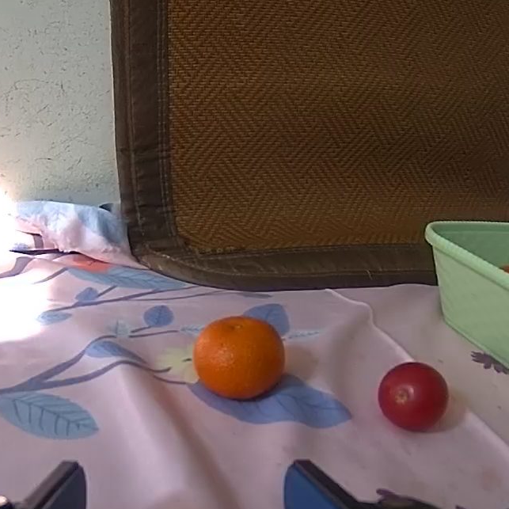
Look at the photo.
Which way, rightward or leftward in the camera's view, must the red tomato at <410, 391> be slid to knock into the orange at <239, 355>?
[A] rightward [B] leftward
[B]
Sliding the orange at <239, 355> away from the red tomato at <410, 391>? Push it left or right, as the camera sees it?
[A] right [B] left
[B]
